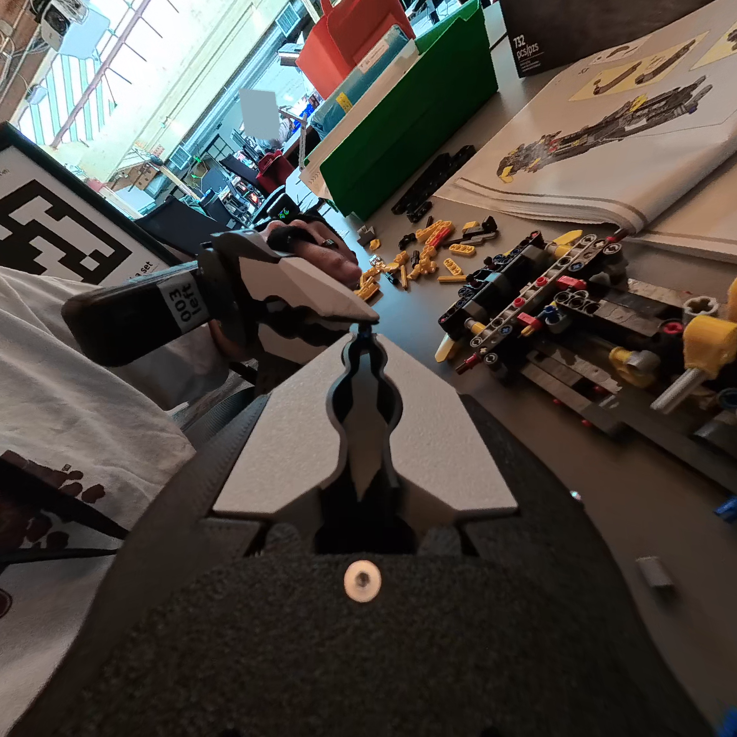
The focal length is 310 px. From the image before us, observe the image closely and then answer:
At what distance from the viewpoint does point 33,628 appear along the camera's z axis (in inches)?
7.62

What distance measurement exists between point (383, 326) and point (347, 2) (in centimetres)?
130.7

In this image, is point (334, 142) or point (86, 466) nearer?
point (86, 466)

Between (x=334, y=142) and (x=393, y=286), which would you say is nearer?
(x=393, y=286)

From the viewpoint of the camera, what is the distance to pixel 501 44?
56.1cm

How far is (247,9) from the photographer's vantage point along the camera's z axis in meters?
4.279

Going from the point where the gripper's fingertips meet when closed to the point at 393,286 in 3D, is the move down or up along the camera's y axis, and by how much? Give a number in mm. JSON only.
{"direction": "up", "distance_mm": 73}

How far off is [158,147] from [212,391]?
6519mm

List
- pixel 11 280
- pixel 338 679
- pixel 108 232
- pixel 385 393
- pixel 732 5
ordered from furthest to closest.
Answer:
pixel 108 232 → pixel 11 280 → pixel 732 5 → pixel 385 393 → pixel 338 679

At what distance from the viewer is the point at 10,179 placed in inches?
18.69

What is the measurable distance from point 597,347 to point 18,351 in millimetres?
467

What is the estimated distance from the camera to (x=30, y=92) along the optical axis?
3581 millimetres

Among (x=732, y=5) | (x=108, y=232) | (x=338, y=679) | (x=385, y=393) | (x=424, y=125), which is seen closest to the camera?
(x=338, y=679)

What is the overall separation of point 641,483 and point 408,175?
0.496 metres

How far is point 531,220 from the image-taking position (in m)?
0.251

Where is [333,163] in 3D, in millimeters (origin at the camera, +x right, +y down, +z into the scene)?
(-49, -285, 430)

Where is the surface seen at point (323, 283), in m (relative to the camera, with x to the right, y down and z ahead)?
(-0.023, -0.044, 0.159)

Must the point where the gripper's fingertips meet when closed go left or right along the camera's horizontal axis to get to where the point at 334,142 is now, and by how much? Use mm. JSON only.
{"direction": "left", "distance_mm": 63}

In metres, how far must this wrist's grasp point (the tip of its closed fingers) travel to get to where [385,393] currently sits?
0.055

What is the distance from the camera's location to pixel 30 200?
0.487m

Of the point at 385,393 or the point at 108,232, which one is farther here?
the point at 108,232

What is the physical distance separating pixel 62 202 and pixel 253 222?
39.86 inches

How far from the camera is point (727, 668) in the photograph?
0.089 metres

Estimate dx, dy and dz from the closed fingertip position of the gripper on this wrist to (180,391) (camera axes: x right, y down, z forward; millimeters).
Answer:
(-269, 48, 293)

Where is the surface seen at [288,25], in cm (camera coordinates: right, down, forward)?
(-113.2, -484.6, 437.4)

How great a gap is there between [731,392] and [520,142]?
0.337 metres

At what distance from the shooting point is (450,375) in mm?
215
